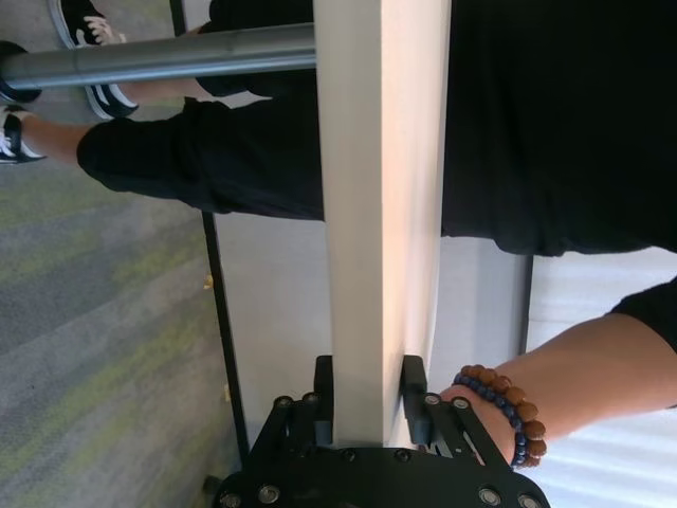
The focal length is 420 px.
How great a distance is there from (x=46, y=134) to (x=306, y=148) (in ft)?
1.54

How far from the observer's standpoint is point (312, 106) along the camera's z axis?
519mm

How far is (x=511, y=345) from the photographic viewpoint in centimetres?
121.5

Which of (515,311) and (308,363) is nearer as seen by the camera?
(515,311)

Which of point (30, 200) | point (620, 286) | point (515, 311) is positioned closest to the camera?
point (30, 200)

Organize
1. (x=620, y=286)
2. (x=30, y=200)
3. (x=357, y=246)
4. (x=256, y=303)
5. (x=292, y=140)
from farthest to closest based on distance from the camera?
(x=256, y=303)
(x=620, y=286)
(x=30, y=200)
(x=292, y=140)
(x=357, y=246)

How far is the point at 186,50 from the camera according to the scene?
311mm

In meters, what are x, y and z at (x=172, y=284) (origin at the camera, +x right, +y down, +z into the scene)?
(-0.487, 0.082, 1.225)

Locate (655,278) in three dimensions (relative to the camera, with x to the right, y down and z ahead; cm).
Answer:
(78.8, 5.6, 102.7)

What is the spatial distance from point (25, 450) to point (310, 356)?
802 millimetres

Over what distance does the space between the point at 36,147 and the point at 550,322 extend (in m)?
1.24

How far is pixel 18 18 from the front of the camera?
780mm

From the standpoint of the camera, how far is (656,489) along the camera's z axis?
1194 millimetres

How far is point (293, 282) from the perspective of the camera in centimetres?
135.5

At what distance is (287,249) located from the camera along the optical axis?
1.33 metres

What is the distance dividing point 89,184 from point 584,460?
154.0 centimetres

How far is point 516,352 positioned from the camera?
1.22 meters

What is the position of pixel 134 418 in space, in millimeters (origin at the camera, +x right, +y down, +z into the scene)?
(-538, 428, 1093)

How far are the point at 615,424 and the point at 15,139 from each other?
5.137 ft

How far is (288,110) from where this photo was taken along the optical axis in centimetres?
53.0

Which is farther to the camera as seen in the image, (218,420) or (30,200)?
(218,420)

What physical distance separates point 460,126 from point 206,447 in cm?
138.5

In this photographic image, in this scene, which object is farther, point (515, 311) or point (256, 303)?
point (256, 303)
